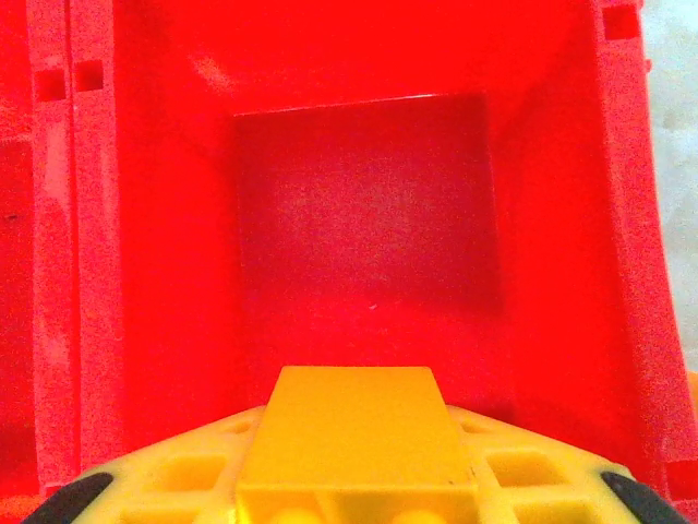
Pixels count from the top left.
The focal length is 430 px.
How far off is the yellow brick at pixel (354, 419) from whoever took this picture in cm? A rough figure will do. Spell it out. Seven centimetres.
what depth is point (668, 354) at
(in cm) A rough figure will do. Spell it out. Eight centimetres.
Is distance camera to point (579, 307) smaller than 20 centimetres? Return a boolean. True
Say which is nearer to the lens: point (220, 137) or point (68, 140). Point (68, 140).
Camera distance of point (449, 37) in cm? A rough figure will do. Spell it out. Twelve centimetres.
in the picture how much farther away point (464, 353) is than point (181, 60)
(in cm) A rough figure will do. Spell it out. Four centimetres.
